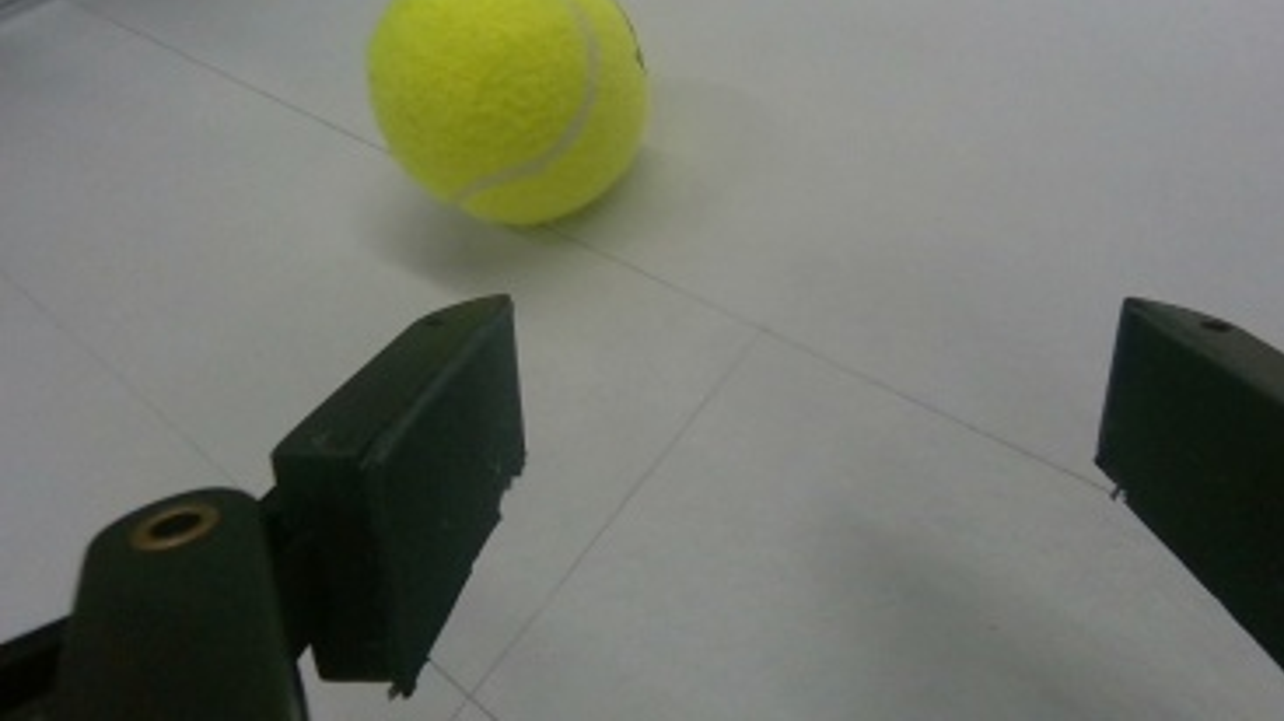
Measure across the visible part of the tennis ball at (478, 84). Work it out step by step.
Real span ~ 6.2 cm
Opposite edges: (369, 84), (645, 84)
Span in the image = 645 - 369 = 276 px
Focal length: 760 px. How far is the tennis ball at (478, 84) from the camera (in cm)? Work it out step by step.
Distance from the camera = focal length * real span / span in the image = 760 * 6.2 / 276 = 17.1 cm
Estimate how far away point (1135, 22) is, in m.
0.24
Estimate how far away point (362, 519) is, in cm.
6.3
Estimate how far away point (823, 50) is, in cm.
24.5
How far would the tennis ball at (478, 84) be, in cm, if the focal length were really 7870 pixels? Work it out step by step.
Distance from the camera = focal length * real span / span in the image = 7870 * 6.2 / 276 = 176.8 cm
